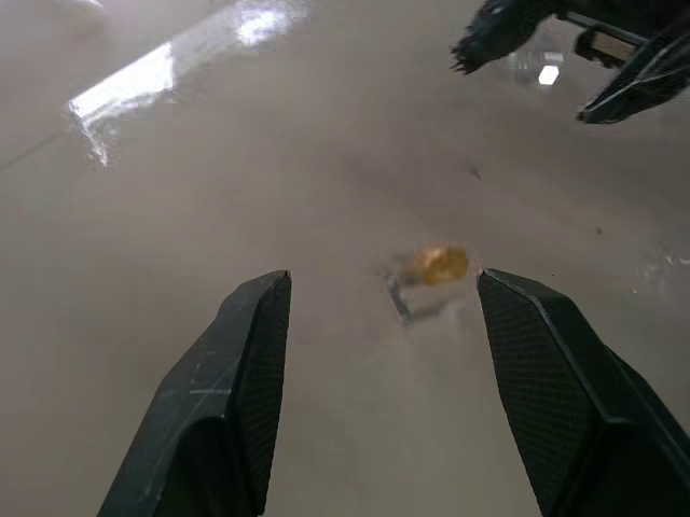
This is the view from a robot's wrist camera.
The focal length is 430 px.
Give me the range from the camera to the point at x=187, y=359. 2.6 in or so.
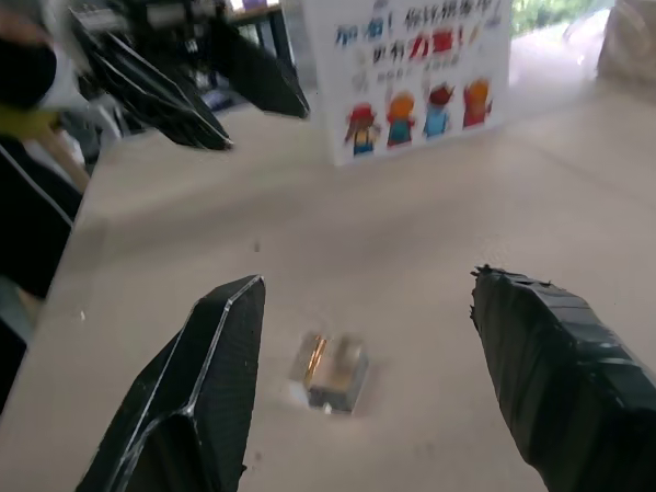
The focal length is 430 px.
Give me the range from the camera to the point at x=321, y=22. 14.2 in or so.
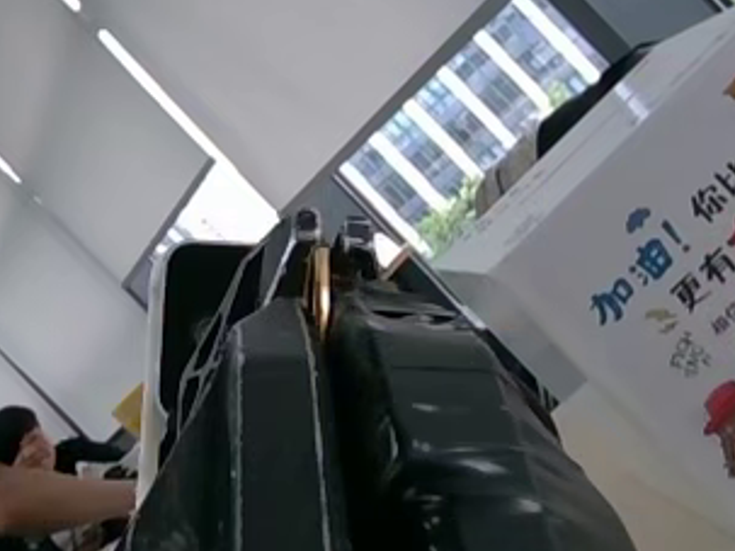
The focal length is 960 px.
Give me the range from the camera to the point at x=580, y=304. 13.1 in or so.
